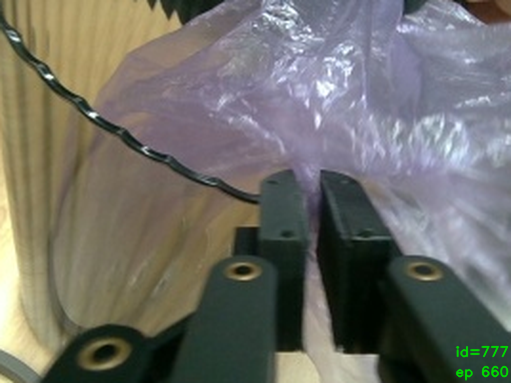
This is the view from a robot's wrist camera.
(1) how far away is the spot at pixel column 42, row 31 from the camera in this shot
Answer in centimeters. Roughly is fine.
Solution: 20
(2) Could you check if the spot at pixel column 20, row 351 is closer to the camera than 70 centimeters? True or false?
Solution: True.
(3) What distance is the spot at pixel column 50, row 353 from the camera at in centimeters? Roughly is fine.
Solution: 29
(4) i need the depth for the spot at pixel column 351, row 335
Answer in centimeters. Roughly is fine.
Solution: 8
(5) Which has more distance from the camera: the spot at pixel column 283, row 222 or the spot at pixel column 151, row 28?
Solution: spot at pixel column 151, row 28
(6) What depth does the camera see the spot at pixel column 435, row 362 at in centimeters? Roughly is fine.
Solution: 5
